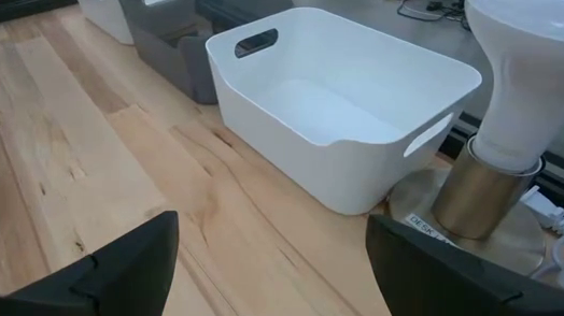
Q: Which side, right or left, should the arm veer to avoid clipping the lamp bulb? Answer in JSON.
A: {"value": "left"}
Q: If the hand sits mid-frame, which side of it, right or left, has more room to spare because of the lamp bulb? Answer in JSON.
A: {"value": "left"}
